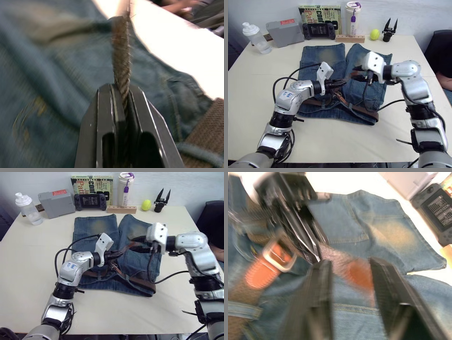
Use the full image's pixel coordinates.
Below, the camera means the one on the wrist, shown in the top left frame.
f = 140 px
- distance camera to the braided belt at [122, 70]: 0.079 meters
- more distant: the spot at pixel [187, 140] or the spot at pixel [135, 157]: the spot at pixel [187, 140]
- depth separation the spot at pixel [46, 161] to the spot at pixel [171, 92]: 0.086 meters
